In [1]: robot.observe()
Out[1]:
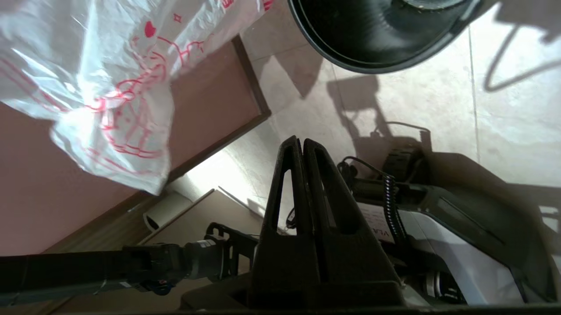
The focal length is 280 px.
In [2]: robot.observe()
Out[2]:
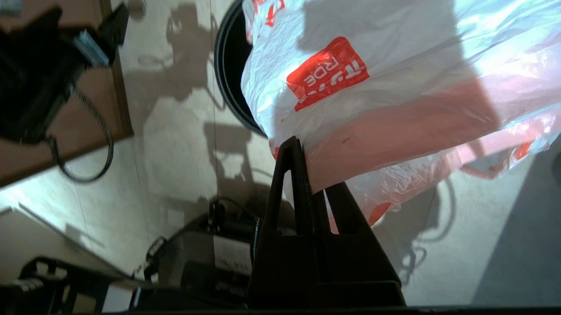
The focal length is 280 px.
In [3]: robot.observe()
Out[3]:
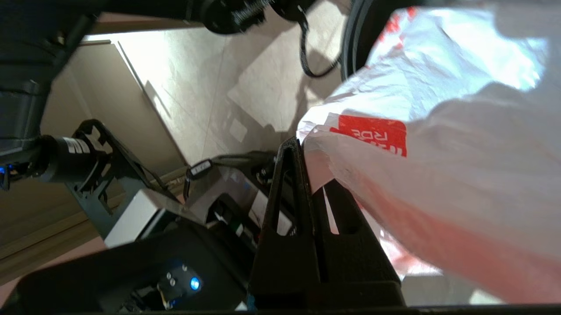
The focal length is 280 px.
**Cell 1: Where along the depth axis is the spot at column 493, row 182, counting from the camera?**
about 61.7 centimeters

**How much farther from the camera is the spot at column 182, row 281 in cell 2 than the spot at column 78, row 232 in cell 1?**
9.5 centimeters

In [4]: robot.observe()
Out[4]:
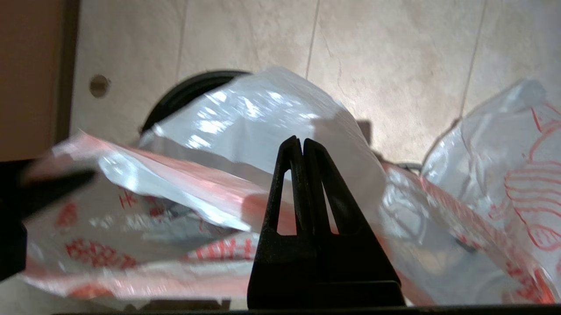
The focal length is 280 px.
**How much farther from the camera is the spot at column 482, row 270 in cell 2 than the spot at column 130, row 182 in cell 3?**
19.5 centimeters

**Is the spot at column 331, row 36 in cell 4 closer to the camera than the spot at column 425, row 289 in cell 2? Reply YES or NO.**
YES

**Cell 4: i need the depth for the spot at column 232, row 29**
about 61.8 centimeters

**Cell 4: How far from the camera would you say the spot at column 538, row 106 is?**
about 48.9 centimeters

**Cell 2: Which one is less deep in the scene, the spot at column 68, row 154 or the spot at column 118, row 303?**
the spot at column 118, row 303

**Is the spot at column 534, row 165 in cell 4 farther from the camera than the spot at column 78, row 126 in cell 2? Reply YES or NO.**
NO

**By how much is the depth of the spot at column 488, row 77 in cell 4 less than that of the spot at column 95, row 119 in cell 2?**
25.0 centimeters

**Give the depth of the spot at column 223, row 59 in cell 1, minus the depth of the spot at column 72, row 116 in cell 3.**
-19.1 centimeters

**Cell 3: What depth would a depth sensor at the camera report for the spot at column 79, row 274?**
about 29.2 centimeters

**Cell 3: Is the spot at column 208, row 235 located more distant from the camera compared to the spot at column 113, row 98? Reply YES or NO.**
NO

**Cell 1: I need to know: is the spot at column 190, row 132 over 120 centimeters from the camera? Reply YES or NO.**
NO

